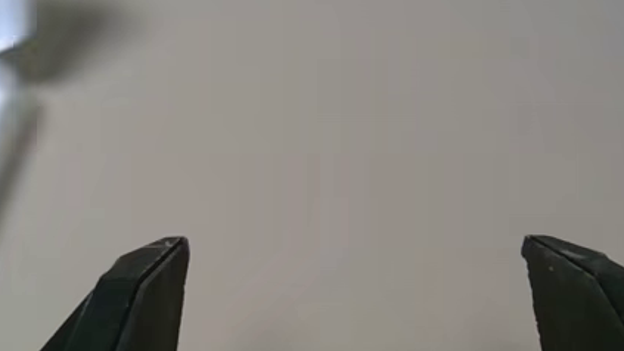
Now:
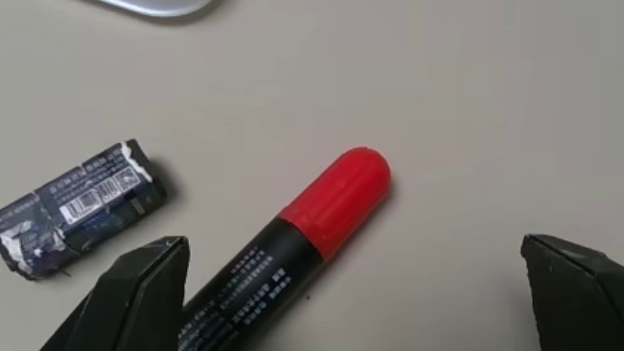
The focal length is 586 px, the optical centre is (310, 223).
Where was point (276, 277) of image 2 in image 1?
out of view
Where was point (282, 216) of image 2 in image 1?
out of view
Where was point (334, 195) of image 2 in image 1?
out of view
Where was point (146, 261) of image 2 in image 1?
on the gripper
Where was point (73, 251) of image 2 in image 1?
out of view
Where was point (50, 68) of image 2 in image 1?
out of view
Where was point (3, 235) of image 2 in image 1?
out of view
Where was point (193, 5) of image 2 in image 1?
out of view
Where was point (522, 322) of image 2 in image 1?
out of view
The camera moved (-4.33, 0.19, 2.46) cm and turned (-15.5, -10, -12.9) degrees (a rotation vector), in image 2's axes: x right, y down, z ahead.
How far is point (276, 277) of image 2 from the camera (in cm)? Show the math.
Match in image 1: out of view, so can't triangulate
Depth by eye: about 14.4 cm
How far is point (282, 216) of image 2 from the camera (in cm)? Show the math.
Match in image 1: out of view, so can't triangulate
Depth by eye: about 15.1 cm
